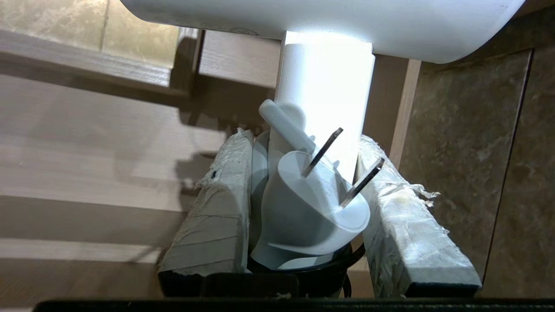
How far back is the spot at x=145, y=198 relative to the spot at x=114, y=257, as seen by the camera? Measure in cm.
10.8
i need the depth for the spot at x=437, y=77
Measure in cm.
45.0
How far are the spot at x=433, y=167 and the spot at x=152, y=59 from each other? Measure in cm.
44.5
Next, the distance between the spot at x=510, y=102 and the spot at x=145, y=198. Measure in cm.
48.8
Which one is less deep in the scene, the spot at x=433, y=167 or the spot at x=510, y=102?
spot at x=510, y=102
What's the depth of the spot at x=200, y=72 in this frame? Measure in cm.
39.0
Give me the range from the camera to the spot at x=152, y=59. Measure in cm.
38.7
